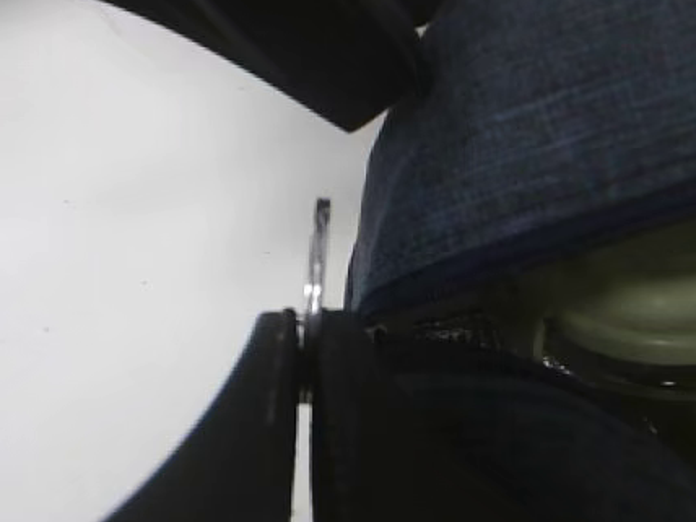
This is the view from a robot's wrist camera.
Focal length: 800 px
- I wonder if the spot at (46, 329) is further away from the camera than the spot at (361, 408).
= Yes
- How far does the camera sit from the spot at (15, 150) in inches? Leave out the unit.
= 13.2
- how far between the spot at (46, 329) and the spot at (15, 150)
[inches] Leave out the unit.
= 3.4
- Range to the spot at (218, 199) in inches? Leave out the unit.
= 12.8
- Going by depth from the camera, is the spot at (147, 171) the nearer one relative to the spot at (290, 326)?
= No
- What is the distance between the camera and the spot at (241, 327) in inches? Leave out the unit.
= 11.8
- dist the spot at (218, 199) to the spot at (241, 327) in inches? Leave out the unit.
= 2.3
